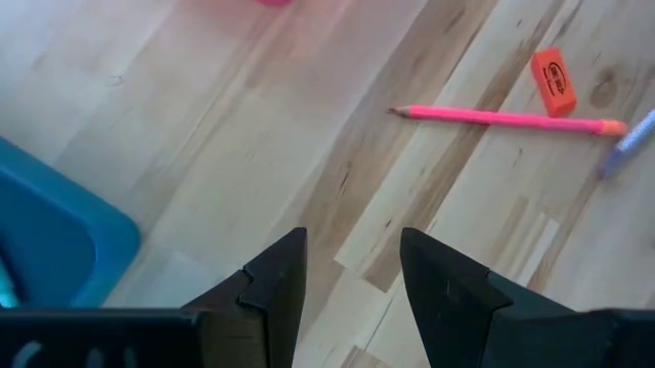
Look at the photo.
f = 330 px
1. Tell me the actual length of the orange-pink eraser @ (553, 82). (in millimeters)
53 millimeters.
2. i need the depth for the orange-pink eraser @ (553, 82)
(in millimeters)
247 millimeters.
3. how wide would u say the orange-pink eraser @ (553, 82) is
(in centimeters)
2.4 centimeters.
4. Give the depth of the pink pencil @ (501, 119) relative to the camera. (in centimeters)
24.0 centimeters.
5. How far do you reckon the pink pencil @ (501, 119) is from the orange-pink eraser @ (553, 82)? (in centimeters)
5.2 centimeters.
